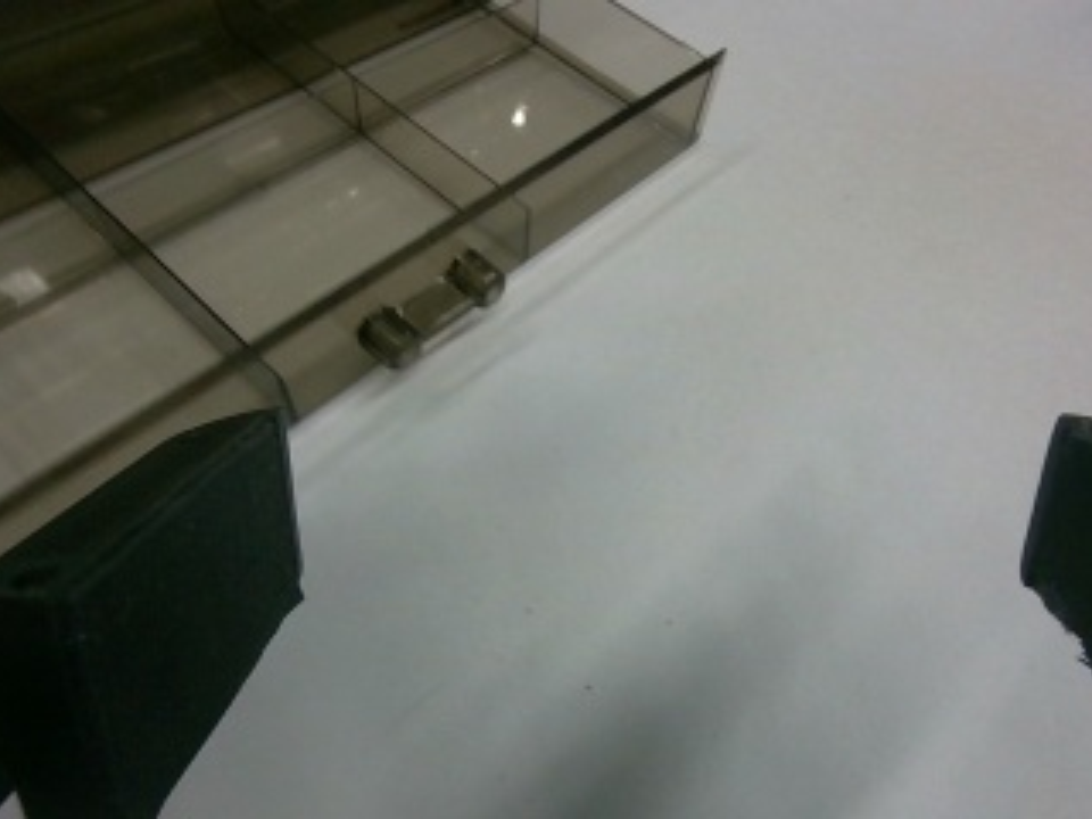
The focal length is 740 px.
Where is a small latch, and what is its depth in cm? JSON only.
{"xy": [397, 329], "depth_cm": 15.5}
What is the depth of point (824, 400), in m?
0.181
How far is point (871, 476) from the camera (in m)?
0.171
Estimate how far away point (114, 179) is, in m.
0.192
